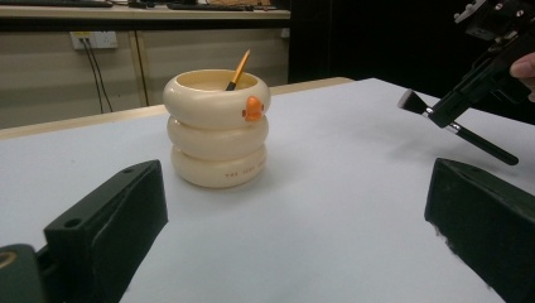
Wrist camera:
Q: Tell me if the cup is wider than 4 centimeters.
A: Yes
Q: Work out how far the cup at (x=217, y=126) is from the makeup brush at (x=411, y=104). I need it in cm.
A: 24.8 centimeters
